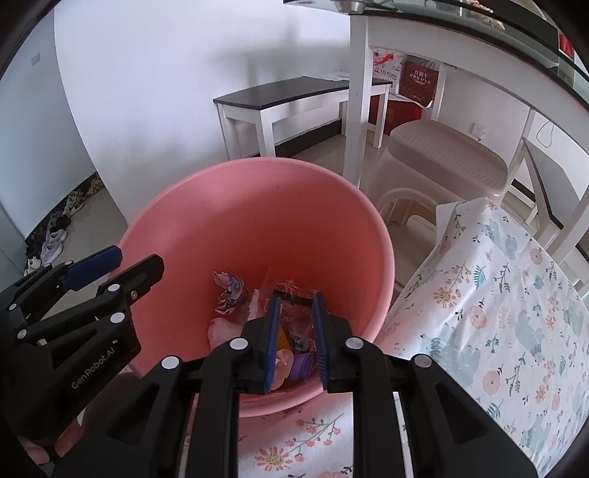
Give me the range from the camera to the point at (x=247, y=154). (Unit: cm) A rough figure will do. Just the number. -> 100
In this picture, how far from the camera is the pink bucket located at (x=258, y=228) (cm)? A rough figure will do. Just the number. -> 27
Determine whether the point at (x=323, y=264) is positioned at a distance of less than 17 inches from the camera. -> yes
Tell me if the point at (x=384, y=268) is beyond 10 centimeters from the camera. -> yes
